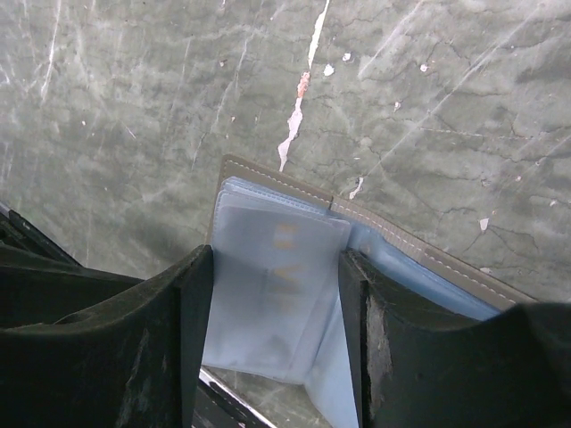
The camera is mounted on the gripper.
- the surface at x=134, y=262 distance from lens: 9.5 inches
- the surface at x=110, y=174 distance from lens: 8.9 inches
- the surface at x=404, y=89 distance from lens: 4.9 inches
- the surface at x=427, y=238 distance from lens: 5.3 inches
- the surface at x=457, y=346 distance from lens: 1.8 inches
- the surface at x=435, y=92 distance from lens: 4.7 inches
